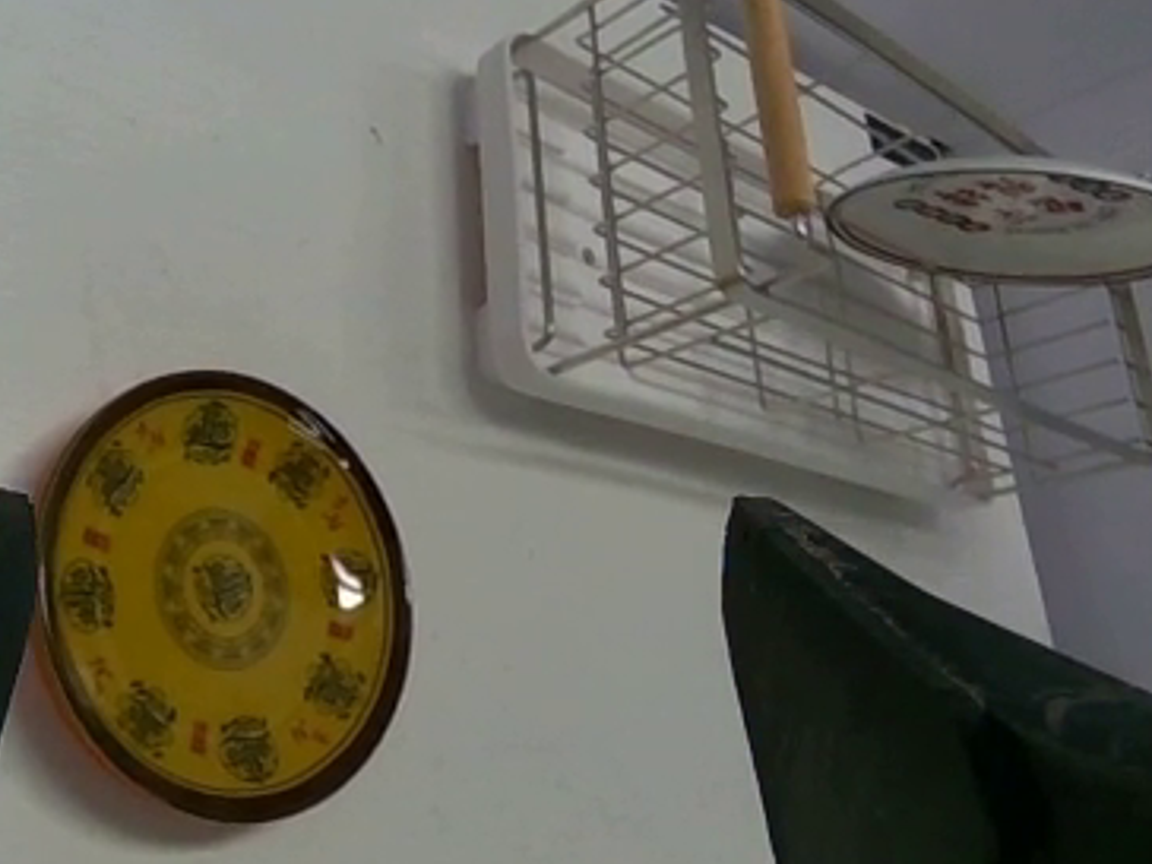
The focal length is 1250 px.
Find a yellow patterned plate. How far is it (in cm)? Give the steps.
Location: (226, 615)
Opposite edges: (226, 375), (226, 821)
Size in the image = 821 - 375 = 446 px
Actual size ≈ 15.0 cm
Depth = focal length · actual size / size in the image = 1250 · 15.0 / 446 = 42.0 cm
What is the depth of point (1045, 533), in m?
0.924
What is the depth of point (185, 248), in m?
0.475
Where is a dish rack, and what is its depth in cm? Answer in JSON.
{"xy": [663, 156], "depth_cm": 69.2}
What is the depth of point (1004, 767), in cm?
7.7
